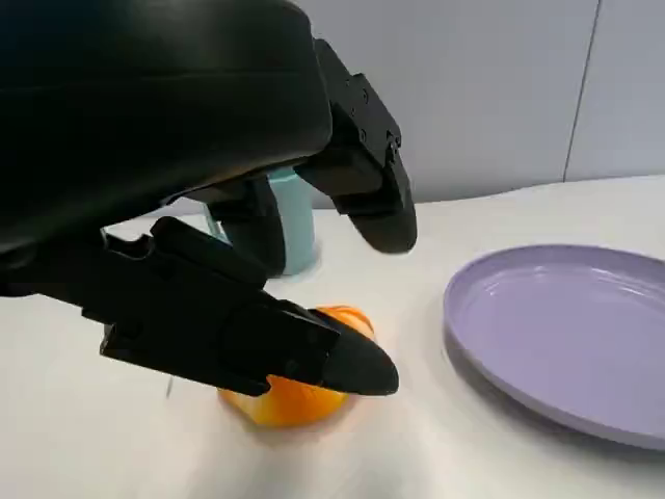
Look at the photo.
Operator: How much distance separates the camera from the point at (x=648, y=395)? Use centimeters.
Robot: 22.5 cm.
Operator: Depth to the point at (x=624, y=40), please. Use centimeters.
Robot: 48.9 cm.
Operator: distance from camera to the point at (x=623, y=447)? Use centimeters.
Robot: 20.2 cm.
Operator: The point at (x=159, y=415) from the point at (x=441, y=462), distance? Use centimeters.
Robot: 16.9 cm.
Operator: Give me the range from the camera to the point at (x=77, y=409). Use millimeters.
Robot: 264 mm.
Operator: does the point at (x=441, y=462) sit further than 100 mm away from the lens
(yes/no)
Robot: Yes.
